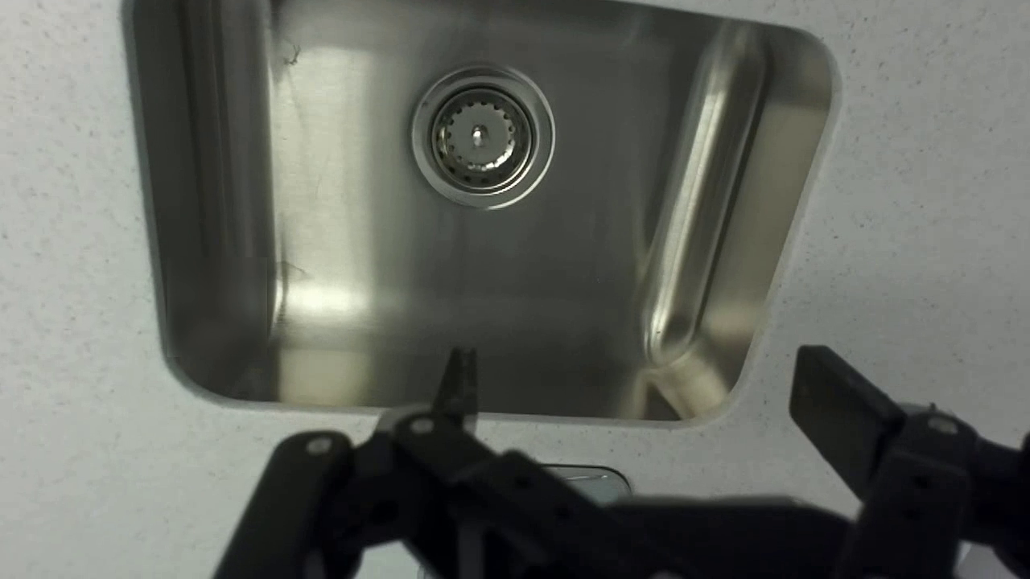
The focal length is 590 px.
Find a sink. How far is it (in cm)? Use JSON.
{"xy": [563, 265], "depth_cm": 53.5}
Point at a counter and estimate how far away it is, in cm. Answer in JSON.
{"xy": [926, 242], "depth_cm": 37.9}
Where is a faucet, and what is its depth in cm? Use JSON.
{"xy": [597, 484], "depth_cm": 42.8}
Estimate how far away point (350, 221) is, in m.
0.503
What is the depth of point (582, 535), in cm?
8.0
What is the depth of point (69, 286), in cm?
33.7
